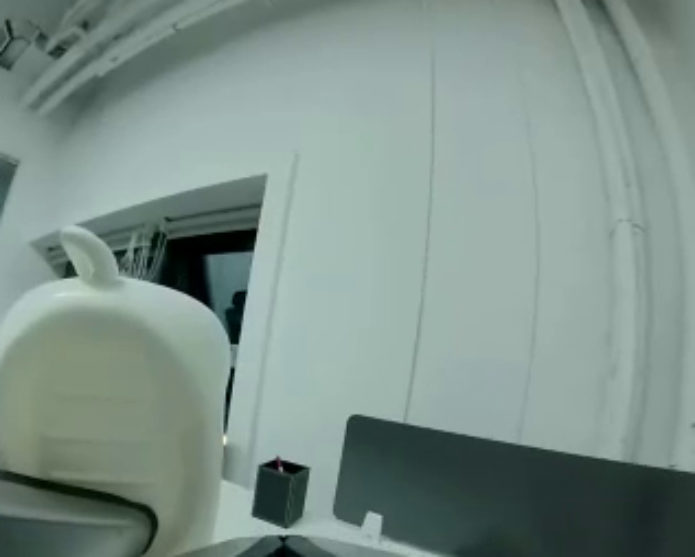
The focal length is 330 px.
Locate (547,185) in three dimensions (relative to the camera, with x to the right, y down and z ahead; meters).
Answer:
(0.560, -0.278, 0.913)

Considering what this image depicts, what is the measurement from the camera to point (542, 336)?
0.797 metres

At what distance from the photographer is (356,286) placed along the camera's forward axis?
0.974 meters

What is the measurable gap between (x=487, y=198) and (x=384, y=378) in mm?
580

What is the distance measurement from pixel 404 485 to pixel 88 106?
3064 mm

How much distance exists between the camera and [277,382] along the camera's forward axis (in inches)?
37.28

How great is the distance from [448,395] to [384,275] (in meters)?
0.371

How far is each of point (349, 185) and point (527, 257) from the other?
56.1 cm

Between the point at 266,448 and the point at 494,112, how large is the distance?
49.72 inches

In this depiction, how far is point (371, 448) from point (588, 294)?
26.64 inches

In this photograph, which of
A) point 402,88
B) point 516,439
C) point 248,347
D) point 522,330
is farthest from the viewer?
point 402,88

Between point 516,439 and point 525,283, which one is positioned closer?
point 516,439

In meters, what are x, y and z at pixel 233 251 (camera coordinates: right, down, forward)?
(-0.543, -0.146, 1.561)

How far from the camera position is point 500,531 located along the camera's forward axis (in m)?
0.463

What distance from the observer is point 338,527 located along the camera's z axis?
0.553 m

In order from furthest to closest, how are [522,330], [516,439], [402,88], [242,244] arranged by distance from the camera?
1. [242,244]
2. [402,88]
3. [522,330]
4. [516,439]

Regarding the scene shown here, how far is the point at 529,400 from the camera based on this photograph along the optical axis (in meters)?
0.757

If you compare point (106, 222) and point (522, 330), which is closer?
point (522, 330)

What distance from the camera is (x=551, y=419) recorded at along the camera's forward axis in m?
0.726

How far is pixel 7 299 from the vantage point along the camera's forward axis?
1.560 meters

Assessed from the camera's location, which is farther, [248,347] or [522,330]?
[248,347]

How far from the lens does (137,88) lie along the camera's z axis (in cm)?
178.9

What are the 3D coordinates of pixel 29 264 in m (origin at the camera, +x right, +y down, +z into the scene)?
(-2.192, -0.237, 1.733)
